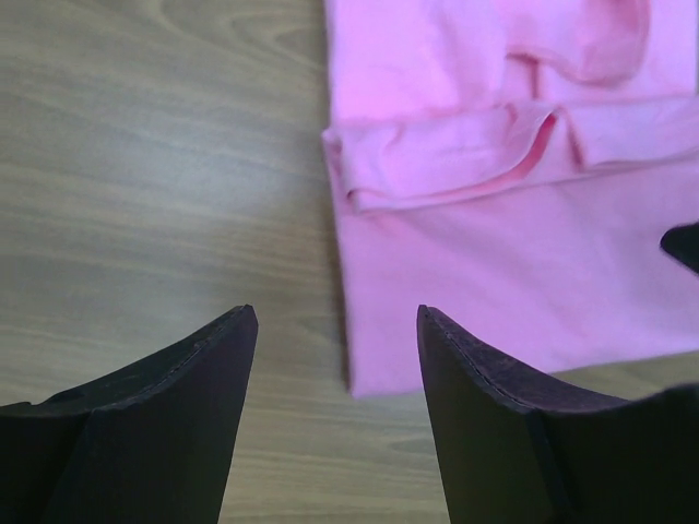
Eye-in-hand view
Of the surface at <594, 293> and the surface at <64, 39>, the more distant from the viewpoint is the surface at <594, 293>.
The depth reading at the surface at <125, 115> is 21.1 centimeters.
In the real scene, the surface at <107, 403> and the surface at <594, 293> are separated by 26.8 centimeters, point to point.
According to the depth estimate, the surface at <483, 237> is 24.2 centimeters from the camera.
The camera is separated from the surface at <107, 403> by 6.8 centimeters.
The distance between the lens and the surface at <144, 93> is 21.1 centimeters.
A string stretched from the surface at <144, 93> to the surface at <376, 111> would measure 11.7 centimeters.
